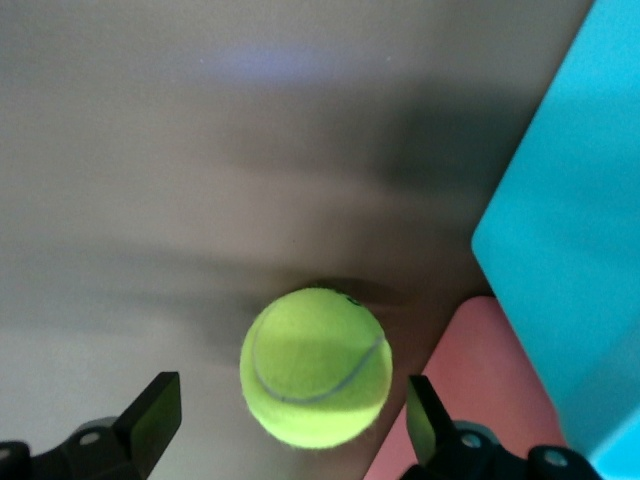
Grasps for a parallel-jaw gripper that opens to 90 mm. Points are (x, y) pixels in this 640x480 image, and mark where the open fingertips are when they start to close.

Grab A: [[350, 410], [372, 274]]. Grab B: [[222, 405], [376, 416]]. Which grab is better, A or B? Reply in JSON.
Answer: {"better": "A", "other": "misses"}

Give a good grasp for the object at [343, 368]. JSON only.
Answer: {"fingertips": [[214, 346], [406, 362]]}

